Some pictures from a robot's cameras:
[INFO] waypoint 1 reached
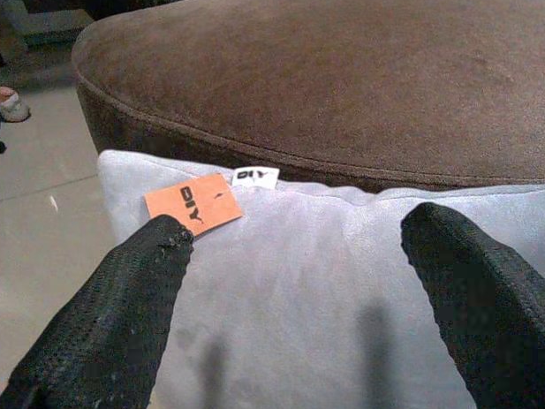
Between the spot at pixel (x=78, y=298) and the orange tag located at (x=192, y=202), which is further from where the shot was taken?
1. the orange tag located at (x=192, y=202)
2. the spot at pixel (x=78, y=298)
1
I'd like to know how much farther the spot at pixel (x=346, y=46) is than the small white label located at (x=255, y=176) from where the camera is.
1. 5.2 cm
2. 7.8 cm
1
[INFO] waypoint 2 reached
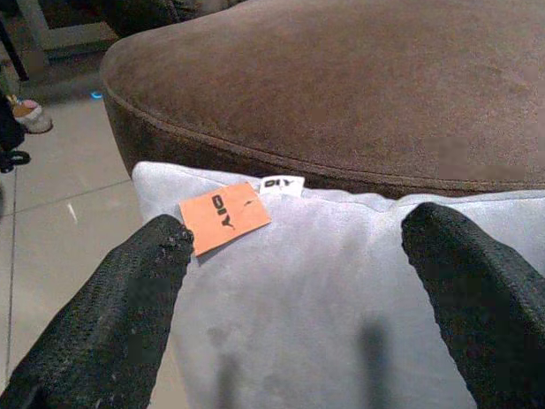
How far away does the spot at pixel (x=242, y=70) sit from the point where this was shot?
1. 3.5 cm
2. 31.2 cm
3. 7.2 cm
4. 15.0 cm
2
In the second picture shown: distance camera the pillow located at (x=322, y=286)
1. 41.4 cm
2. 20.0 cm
2
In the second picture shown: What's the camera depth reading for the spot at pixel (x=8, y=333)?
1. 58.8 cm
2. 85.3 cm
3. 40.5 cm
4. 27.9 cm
1
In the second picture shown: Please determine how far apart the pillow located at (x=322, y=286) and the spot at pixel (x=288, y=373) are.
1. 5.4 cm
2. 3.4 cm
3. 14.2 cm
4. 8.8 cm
1
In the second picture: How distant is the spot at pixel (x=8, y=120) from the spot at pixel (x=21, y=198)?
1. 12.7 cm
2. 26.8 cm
2
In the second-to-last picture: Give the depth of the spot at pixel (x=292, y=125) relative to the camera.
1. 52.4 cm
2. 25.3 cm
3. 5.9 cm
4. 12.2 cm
2
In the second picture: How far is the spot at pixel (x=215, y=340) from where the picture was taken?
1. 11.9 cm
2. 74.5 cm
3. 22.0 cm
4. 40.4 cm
3
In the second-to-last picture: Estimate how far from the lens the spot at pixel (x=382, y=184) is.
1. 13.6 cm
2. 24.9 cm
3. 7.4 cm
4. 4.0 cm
2
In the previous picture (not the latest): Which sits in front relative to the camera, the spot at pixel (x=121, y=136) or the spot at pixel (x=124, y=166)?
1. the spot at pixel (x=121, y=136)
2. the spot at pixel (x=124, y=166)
2
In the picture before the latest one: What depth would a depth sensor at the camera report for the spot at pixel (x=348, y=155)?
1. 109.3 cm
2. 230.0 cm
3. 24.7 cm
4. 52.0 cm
3
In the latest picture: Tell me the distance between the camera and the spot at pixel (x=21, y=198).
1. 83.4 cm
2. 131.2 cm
1
